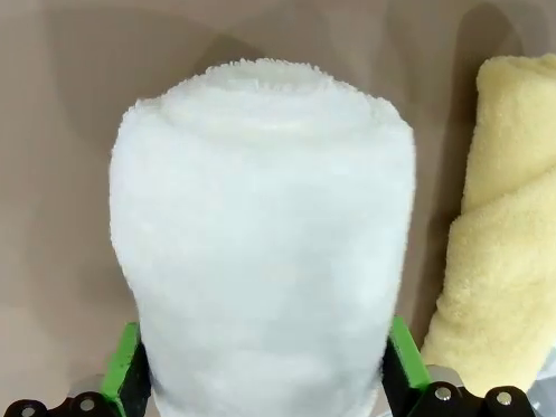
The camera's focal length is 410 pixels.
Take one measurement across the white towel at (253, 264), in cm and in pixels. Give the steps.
Physical span ≈ 7.0 cm
Endpoints: (121, 266), (403, 262)
Apparent span = sqrt((403 - 121)^2 + (266 - 262)^2) = 282 px
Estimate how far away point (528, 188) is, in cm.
14.1
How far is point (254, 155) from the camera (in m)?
0.077
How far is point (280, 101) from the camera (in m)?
0.084
